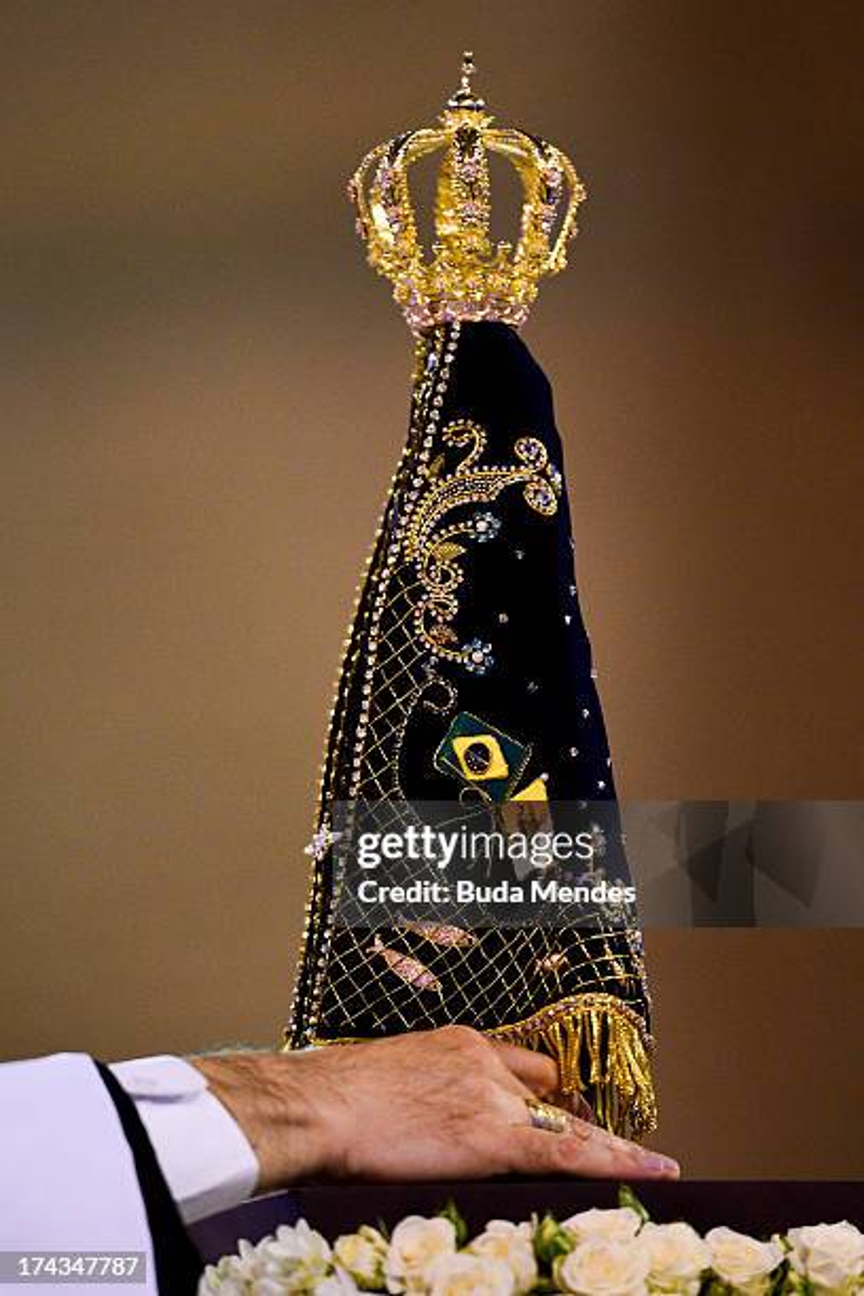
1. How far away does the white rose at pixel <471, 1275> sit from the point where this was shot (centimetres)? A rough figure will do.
116
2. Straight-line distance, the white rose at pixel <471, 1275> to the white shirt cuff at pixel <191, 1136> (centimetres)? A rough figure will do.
12
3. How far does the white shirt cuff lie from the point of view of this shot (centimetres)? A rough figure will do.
119
